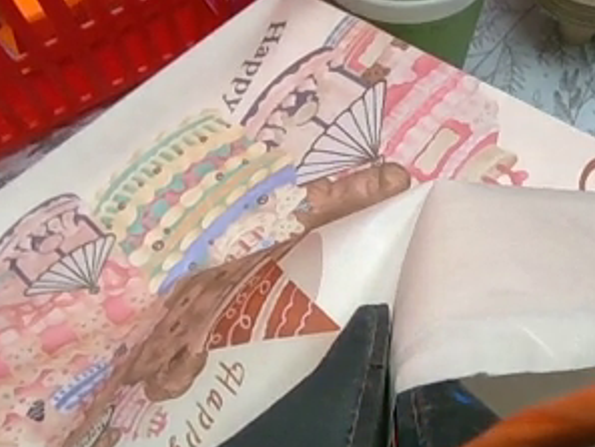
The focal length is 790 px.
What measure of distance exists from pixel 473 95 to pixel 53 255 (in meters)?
0.15

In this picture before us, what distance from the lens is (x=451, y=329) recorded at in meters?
0.12

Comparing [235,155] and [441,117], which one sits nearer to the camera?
[441,117]

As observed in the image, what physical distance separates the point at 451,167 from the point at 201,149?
0.10 m

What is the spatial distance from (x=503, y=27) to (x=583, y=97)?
0.06 m

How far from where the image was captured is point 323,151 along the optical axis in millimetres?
259

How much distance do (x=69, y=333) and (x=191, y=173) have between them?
6.6 cm

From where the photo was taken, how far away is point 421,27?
0.32m

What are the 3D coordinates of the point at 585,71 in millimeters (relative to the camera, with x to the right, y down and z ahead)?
(161, -85, 423)

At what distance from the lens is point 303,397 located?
9.9 cm

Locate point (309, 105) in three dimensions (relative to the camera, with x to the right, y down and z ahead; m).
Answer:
(0.005, -0.041, 0.274)

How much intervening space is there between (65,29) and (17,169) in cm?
9.0

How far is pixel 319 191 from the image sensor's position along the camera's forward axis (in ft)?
0.81

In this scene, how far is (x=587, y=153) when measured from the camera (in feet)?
0.70

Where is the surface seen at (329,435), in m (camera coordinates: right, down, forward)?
(0.004, 0.023, 0.086)

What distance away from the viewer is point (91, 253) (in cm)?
27.0

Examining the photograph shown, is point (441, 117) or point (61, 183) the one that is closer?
point (441, 117)

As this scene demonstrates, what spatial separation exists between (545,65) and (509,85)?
0.084 feet

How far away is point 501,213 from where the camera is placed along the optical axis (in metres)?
0.15

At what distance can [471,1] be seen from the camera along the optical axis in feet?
1.02
